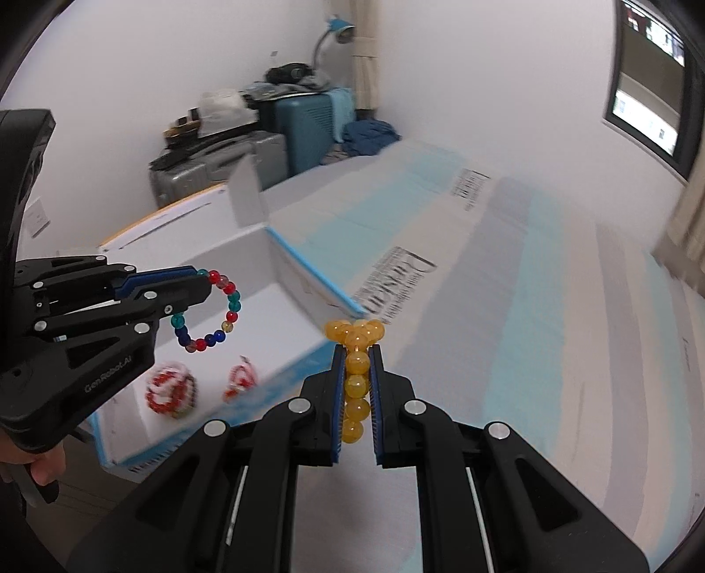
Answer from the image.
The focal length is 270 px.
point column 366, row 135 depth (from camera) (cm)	99
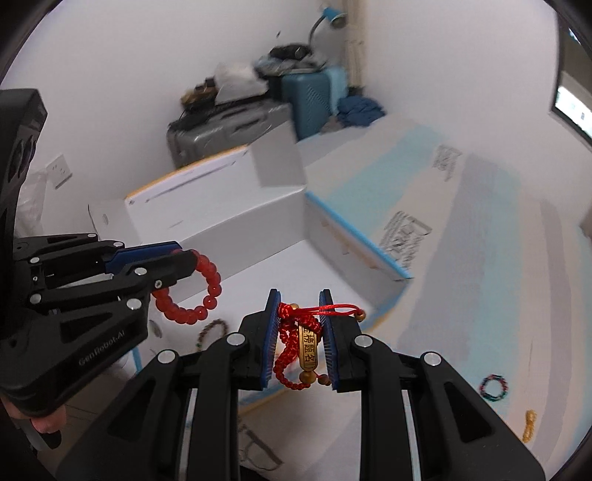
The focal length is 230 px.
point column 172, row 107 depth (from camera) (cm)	66
